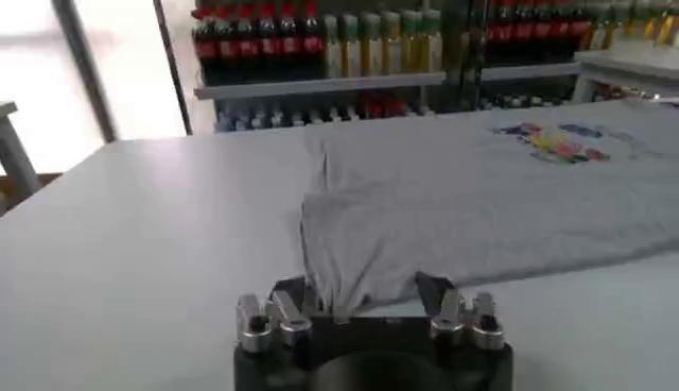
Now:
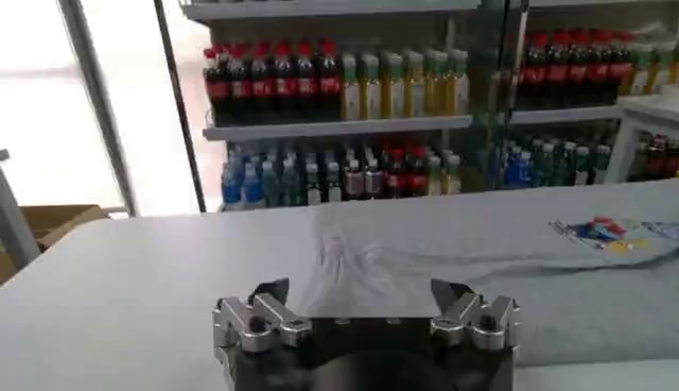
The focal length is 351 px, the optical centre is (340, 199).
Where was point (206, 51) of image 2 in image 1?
[193, 12]
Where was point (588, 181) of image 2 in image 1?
hidden
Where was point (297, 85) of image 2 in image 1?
[282, 44]
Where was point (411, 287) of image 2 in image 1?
[376, 165]
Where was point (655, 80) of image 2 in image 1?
[611, 37]
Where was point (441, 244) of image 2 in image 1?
[402, 144]
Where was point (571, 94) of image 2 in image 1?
[536, 51]
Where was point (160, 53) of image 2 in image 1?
[144, 18]
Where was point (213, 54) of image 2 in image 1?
[200, 16]
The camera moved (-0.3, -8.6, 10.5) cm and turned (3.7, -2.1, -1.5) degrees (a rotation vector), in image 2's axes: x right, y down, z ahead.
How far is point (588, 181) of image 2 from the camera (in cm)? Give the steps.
Same point in image 1: hidden, so can't triangulate
Estimated depth ≈ 130.8 cm
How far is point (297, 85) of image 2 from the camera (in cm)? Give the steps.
Same point in image 1: (282, 44)
Lens distortion: small
With the camera's turn undone = (282, 44) rotated by (-3.7, 2.1, 1.5) degrees = (300, 70)
Parallax in y = 70 - 85 = -15 px
Pixels from centre = 70 - 199 = -129 px
Depth = (focal length · move down - pixels from centre · move ahead) / parallax = (351 · (-8.6) - (-129) · 10.5) / (-15) = (-3018.6 - (-1354.5)) / (-15) = -1664.1 / (-15) = 110.9 cm
